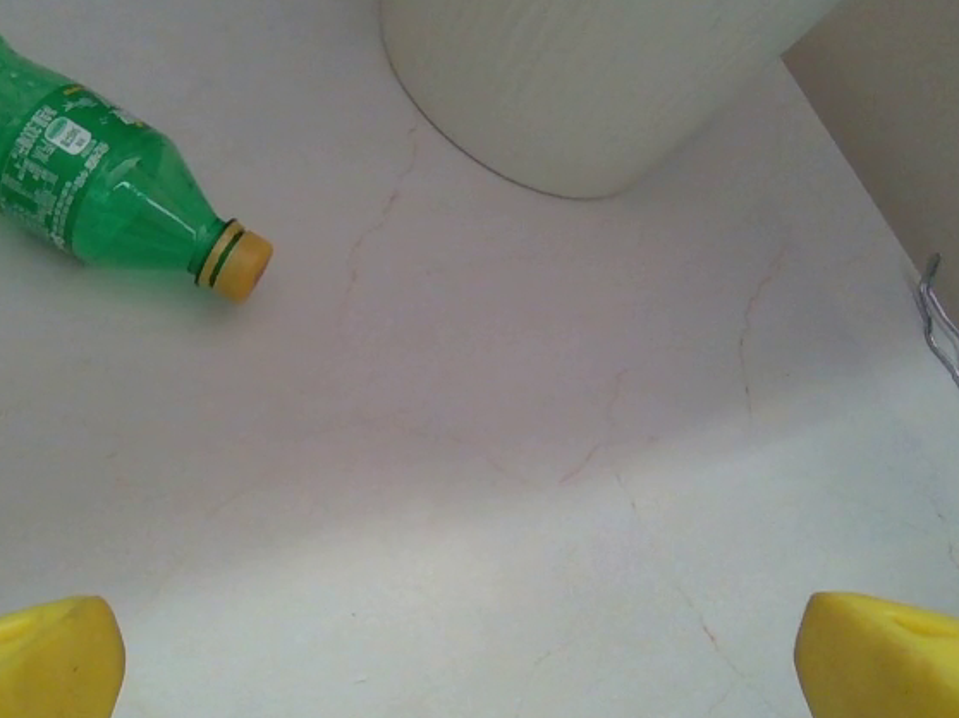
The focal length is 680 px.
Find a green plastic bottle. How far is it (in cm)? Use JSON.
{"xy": [59, 174], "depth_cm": 24.2}
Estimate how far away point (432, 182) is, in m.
0.397
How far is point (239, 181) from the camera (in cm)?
33.9
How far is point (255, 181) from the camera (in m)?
0.343
